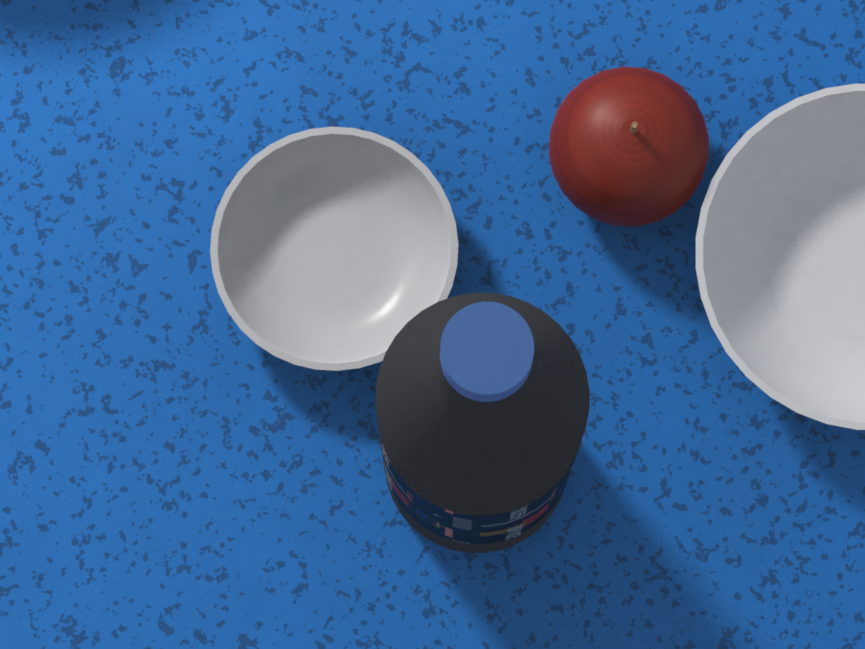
Which sits in front relative to the camera, the bowl near (332, 246) or the bottle near (480, 420)? -> bottle
Can you measure the bowl near (332, 246) to the spot at pixel (742, 274)? (in metres) -> 0.17
What depth does the camera see the spot at pixel (463, 545) at? (in metres) -> 1.28
From the viewpoint of this shot, is the spot at pixel (368, 420) under 0.58 m away? (yes/no) -> no
Tell me how far into the scene the spot at pixel (329, 630) sits, measured from the camera. (in metres) -> 1.31
Compute the depth of the spot at pixel (720, 321) in camera coordinates. (in metres) -> 1.29
Find the distance between the spot at pixel (329, 630) and the bottle near (480, 420). (in metres) -> 0.26
Tell me: the spot at pixel (285, 296) or the spot at pixel (384, 427), which is nearer the camera? -> spot at pixel (384, 427)
